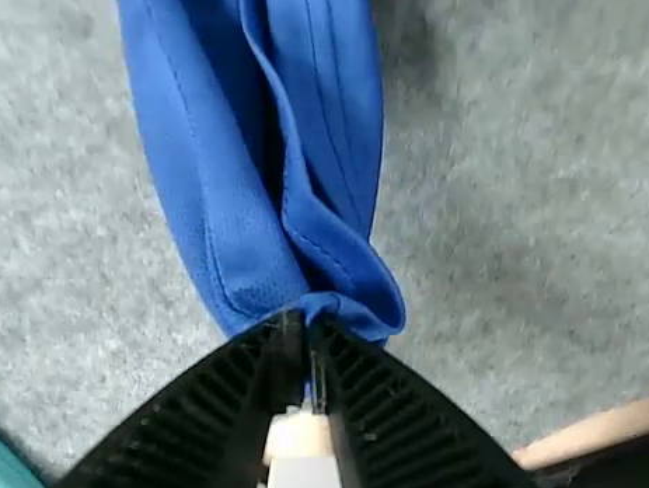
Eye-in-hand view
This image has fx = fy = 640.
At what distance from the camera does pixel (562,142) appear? It's roughly 21.9 cm from the lens.
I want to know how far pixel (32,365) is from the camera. 25.1 cm.
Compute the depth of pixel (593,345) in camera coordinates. Roughly 24.3 cm.
